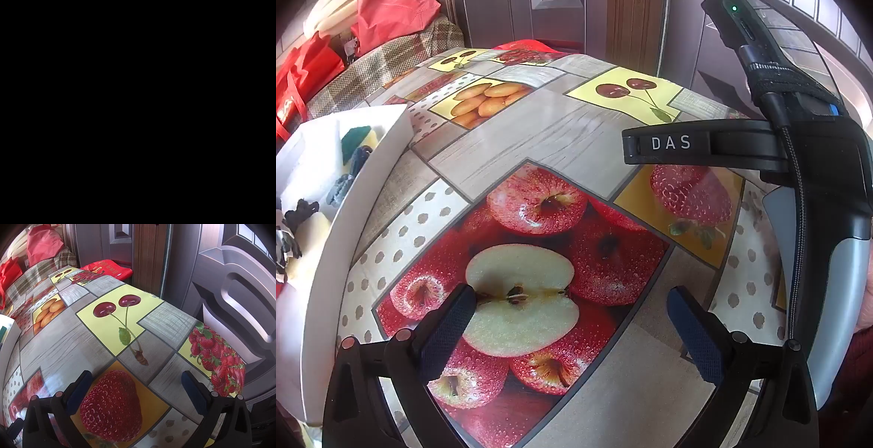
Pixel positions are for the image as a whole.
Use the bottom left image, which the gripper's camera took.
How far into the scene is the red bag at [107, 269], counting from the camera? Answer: 0.512m.
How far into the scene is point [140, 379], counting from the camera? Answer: 0.109m.
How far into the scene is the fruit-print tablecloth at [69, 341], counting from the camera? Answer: 0.135m.
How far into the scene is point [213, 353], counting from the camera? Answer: 0.118m.
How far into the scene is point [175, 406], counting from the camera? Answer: 0.091m.
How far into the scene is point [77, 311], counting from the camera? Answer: 0.171m.
